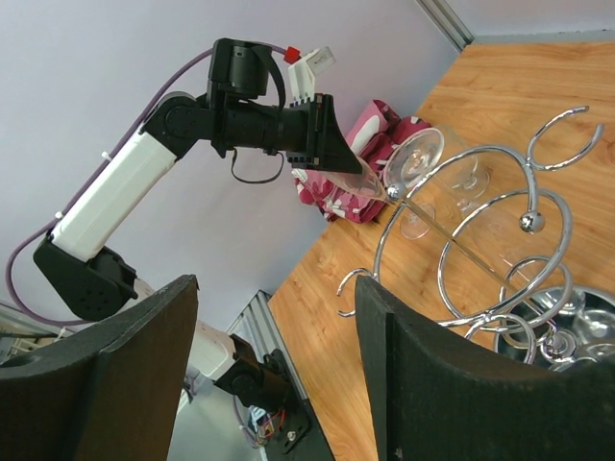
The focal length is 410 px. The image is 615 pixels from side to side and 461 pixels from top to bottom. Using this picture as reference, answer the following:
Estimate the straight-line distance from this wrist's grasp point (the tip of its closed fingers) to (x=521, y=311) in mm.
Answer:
419

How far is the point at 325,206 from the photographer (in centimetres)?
89.4

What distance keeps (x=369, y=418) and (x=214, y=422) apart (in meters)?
0.420

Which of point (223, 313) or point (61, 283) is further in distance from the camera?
point (223, 313)

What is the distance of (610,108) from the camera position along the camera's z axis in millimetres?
540

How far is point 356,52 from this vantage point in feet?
2.782

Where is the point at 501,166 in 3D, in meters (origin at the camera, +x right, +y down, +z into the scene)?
(0.291, -0.096, 0.629)

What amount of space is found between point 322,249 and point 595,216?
1.647 feet

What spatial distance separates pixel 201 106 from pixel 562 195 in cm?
46.1

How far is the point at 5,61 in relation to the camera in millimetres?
665

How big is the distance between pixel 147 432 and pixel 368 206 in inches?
27.86

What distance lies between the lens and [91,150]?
761 millimetres

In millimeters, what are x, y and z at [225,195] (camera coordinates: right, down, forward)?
(-176, -75, 879)

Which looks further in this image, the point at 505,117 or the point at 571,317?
the point at 505,117

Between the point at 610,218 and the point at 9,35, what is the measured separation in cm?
90.3

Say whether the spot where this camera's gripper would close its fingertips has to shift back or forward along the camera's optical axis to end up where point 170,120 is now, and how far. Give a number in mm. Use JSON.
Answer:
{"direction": "forward", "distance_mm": 318}

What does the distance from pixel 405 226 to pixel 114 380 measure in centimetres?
67.8

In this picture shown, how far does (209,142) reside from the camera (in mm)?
825

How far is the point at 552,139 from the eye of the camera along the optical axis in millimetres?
583

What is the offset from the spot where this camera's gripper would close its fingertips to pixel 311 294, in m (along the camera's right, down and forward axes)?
(0.020, 0.109, 0.680)

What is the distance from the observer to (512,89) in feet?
2.274

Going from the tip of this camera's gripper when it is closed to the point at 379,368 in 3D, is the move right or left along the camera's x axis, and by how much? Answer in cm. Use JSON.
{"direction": "right", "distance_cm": 3.0}

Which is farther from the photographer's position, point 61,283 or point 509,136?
point 509,136

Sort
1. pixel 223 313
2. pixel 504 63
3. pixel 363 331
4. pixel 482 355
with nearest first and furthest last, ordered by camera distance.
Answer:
pixel 482 355
pixel 363 331
pixel 504 63
pixel 223 313

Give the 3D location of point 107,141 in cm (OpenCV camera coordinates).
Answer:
(-37.9, -16.8, 76.3)

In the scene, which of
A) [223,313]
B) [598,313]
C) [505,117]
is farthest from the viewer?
[223,313]

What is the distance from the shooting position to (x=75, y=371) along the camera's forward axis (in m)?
0.065
